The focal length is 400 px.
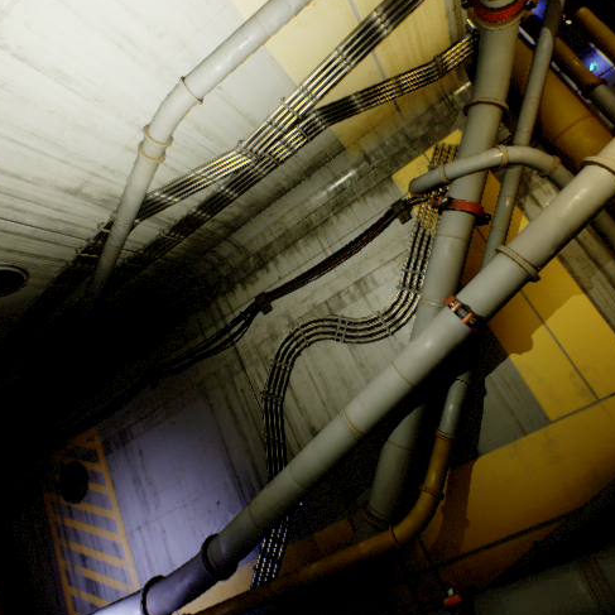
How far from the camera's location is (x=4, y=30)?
3311 millimetres

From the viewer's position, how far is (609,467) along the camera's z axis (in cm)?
520

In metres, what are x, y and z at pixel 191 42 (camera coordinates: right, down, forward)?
(-1.18, -2.72, 4.01)

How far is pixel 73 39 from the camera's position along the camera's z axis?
11.7ft

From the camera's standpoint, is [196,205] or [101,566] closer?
[196,205]

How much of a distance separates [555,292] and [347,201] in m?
3.60

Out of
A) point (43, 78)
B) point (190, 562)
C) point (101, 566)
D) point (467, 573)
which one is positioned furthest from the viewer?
point (101, 566)

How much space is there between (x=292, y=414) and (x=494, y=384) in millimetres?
3366

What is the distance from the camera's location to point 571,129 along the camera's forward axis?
5.40 metres

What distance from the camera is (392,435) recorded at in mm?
5751

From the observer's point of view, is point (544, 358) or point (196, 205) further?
point (196, 205)

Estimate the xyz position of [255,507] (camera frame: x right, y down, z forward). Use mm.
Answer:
(-720, 2822, 6051)

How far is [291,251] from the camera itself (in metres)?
7.52

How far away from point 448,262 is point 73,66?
485 cm

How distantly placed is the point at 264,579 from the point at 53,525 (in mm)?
5364

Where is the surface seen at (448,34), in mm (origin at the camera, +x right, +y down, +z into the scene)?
(2005, -3864, 5345)

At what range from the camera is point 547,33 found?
548cm

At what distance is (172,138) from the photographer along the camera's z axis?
502cm

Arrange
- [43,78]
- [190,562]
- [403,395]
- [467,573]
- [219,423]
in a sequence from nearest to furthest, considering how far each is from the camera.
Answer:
1. [43,78]
2. [403,395]
3. [467,573]
4. [190,562]
5. [219,423]

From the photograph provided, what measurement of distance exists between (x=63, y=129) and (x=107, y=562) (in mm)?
8404

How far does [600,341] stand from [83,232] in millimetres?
7356

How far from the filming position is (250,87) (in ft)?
15.8
